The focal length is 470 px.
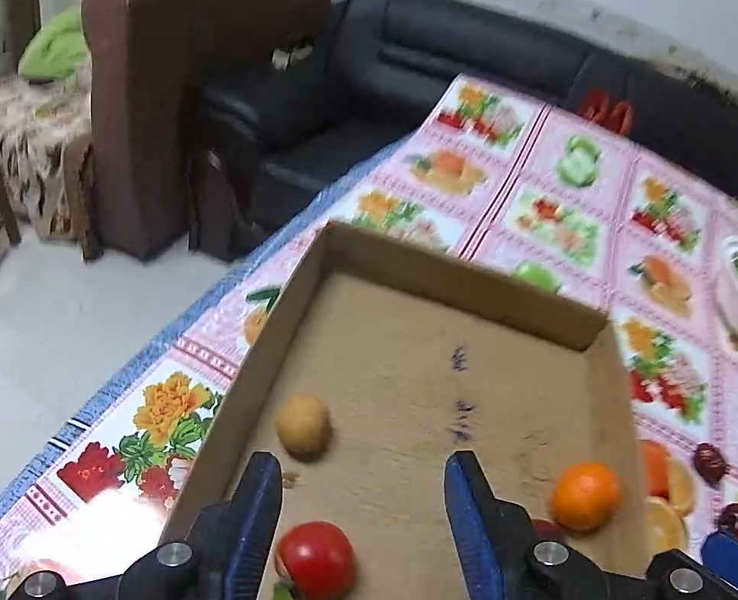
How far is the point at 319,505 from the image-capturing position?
20.1 cm

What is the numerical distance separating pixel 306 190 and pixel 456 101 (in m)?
0.725

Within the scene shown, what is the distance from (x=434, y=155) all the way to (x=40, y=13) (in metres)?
3.187

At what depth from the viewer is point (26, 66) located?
5.409 ft

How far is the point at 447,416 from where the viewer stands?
0.825ft

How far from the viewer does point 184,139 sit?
126.7 cm

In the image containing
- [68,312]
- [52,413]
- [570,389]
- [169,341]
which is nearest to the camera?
[169,341]

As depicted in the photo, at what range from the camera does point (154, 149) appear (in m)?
1.203

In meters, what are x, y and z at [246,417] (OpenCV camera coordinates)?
(-0.059, 0.056, 0.217)

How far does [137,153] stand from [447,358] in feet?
3.942

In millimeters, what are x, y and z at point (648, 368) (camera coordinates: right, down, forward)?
(217, 49, 316)

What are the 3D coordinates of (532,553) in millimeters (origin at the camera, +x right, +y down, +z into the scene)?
(30, 45, 72)

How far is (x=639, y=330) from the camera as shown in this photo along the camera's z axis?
0.345m

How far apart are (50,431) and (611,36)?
211.1cm

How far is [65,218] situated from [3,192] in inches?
12.22

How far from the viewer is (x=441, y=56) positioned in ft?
4.539

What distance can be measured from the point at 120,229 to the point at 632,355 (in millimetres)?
1457

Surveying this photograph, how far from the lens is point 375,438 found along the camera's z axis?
0.233m

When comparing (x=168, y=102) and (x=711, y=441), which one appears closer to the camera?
(x=711, y=441)

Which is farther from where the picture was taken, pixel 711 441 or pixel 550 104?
pixel 550 104

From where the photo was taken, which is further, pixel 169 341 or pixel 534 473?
pixel 169 341

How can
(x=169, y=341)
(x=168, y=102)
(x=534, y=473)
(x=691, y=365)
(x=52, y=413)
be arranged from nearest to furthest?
(x=534, y=473) < (x=169, y=341) < (x=691, y=365) < (x=52, y=413) < (x=168, y=102)

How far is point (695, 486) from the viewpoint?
0.245 meters
